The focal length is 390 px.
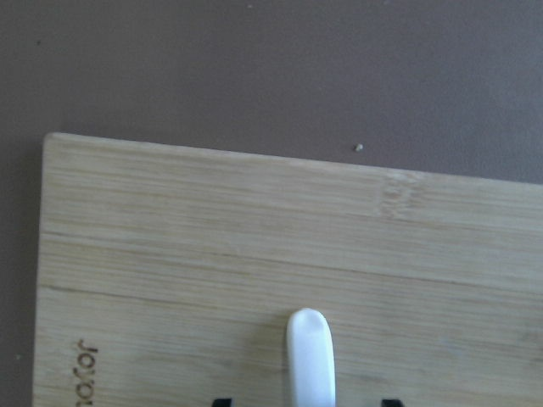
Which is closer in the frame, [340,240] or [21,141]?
[340,240]

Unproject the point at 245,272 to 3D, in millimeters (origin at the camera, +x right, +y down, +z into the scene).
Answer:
(-11, 28, 157)

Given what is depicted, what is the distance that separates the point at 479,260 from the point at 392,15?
10.5cm

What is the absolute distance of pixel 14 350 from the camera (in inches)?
7.27

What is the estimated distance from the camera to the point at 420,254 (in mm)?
153

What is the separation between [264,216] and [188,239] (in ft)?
0.104

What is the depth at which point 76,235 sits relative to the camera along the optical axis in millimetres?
159

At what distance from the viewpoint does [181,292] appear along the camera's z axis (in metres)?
0.159

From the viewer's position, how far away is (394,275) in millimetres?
154

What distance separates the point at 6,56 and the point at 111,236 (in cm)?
9.5

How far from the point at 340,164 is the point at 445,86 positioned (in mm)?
57

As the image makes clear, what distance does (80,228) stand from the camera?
159 mm

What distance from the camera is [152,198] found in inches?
6.16

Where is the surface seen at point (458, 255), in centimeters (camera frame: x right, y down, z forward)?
(7.2, 2.1, 15.3)

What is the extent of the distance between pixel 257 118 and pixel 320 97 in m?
0.028

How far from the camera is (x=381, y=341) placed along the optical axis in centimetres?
15.7

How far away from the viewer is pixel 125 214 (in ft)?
0.517

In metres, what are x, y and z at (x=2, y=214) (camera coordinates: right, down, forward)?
(-0.123, 0.005, 0.179)

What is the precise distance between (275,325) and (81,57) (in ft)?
0.464

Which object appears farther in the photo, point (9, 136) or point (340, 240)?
point (9, 136)
